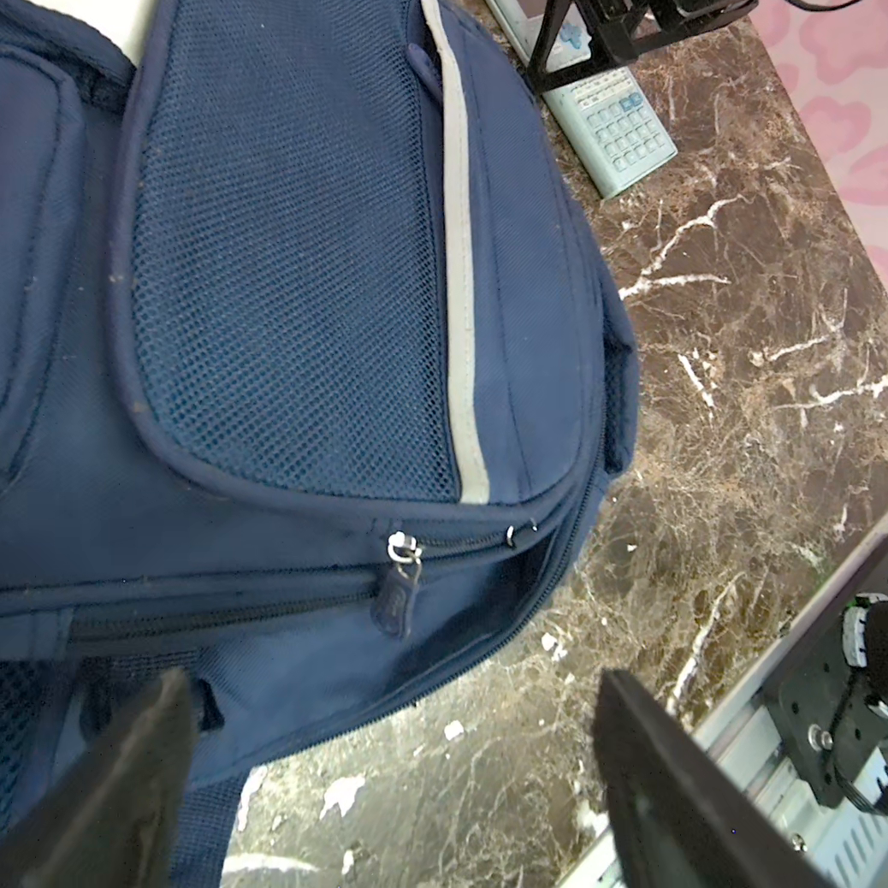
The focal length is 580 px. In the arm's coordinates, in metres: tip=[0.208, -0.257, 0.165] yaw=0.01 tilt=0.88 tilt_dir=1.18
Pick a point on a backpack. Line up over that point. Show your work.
Backpack: at (99, 370)
Spot straight below the gripper: (273, 650)
Gap right in the image ≈ -0.053 m
Gap up in the image ≈ 0.060 m
Image right, in the arm's axes = (cos(yaw), sin(yaw)) = (cos(0.01), sin(0.01)) = (1.000, 0.010)
Image up, in the arm's axes = (-sin(yaw), cos(yaw)) = (-0.010, 1.000)
Move = gap right × image right + gap up × image up = -0.053 × (1.000, 0.010) + 0.060 × (-0.010, 1.000) = (-0.054, 0.059) m
New position = tip + move = (0.208, -0.257) + (-0.054, 0.059) = (0.154, -0.198) m
Length of the move = √((-0.054)² + 0.059²) = 0.080 m
Lined up to begin with (within 0.02 m)? 0.080 ≥ 0.02, so no
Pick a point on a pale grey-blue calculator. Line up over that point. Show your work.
Pale grey-blue calculator: at (601, 109)
Spot straight below the gripper: (273, 650)
Gap right in the image ≈ 0.225 m
Gap up in the image ≈ 0.308 m
Image right, in the arm's axes = (cos(yaw), sin(yaw)) = (cos(0.01), sin(0.01)) = (1.000, 0.010)
Image up, in the arm's axes = (-sin(yaw), cos(yaw)) = (-0.010, 1.000)
Move = gap right × image right + gap up × image up = 0.225 × (1.000, 0.010) + 0.308 × (-0.010, 1.000) = (0.222, 0.310) m
New position = tip + move = (0.208, -0.257) + (0.222, 0.310) = (0.430, 0.053) m
Length of the move = √(0.222² + 0.310²) = 0.381 m
Lined up to begin with (within 0.02 m)? 0.381 ≥ 0.02, so no
